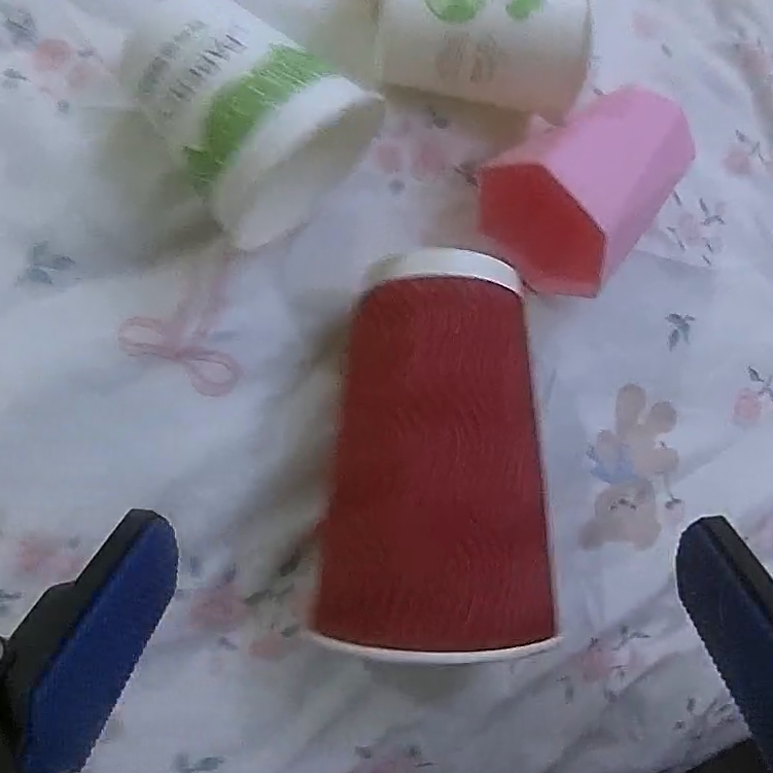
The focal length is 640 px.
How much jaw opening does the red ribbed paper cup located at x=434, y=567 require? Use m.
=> 0.066 m
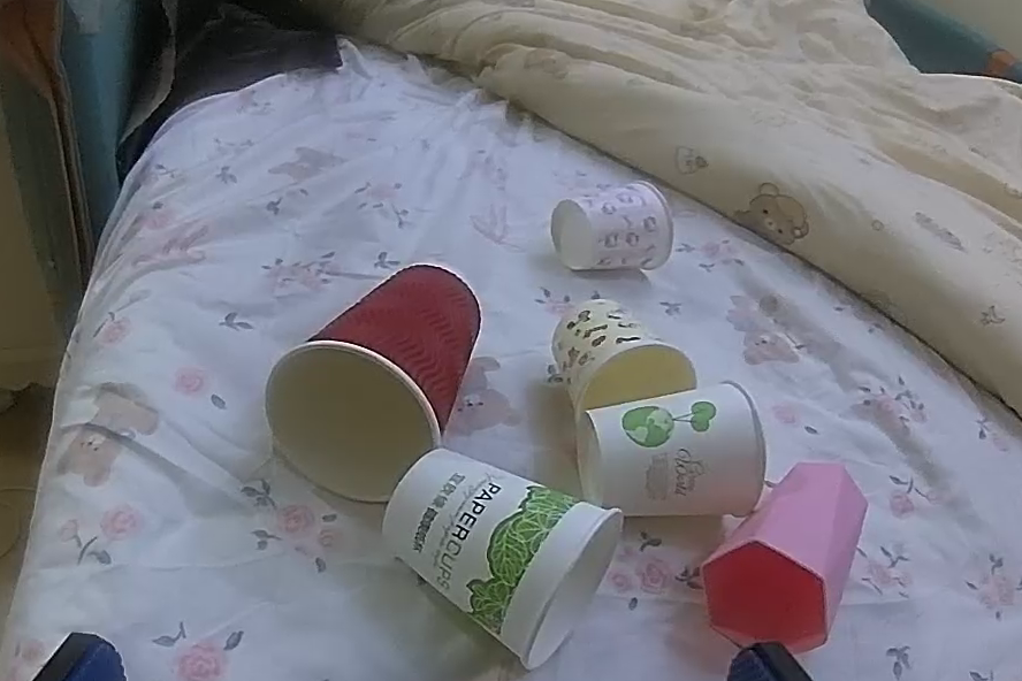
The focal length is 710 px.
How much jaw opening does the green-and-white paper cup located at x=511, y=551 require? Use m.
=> 0.056 m
